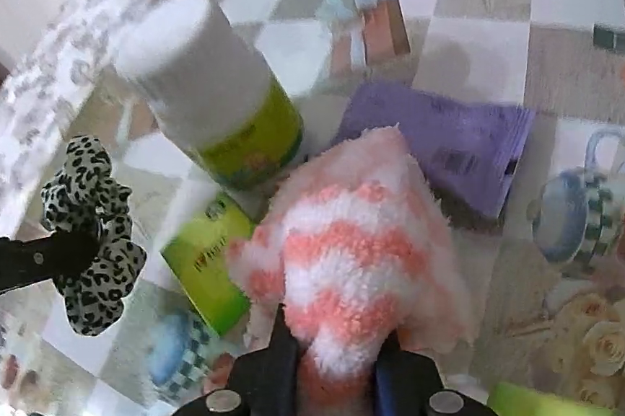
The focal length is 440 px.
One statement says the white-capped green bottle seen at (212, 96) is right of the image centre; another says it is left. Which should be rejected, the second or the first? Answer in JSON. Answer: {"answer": "the first"}
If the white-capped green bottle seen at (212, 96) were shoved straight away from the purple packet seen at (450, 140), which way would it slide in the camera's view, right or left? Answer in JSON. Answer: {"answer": "left"}
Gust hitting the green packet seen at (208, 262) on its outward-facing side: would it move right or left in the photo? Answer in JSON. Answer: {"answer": "right"}
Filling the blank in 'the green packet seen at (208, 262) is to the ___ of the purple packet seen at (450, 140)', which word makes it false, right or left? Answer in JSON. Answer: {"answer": "right"}
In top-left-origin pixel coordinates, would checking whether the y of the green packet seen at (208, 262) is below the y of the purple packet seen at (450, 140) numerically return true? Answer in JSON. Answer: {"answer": "no"}
